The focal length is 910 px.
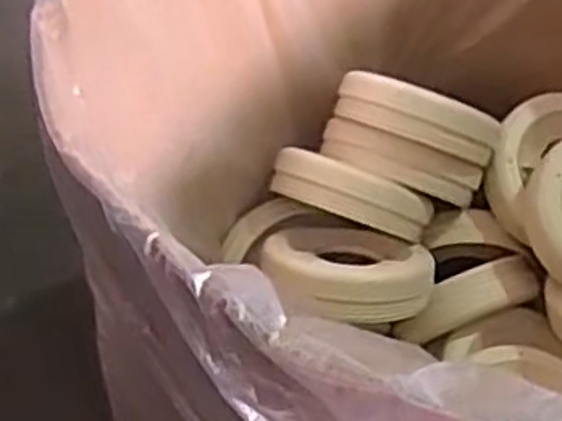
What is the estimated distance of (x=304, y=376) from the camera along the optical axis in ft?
1.12

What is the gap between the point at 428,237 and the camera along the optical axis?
2.973ft

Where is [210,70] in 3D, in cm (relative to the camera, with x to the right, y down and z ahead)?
(-5.6, -11.3, 75.7)

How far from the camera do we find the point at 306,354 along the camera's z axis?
0.34 metres

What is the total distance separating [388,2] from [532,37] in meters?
0.14

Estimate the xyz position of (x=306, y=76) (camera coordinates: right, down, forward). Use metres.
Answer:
(0.026, -0.132, 0.918)

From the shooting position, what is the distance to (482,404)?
317 mm

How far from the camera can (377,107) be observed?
835 mm

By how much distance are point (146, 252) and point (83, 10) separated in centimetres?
20.6

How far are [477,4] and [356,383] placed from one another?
62.2 centimetres

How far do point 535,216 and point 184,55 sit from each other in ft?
1.22

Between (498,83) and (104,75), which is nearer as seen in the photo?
(104,75)

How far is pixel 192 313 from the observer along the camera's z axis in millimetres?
371

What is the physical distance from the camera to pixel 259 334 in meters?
0.35

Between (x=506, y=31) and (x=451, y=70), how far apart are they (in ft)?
0.22

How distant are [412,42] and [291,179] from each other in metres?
0.18

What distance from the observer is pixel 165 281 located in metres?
0.37

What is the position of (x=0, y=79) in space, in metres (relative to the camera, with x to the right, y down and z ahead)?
(-0.451, -0.209, 1.532)

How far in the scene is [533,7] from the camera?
33.64 inches
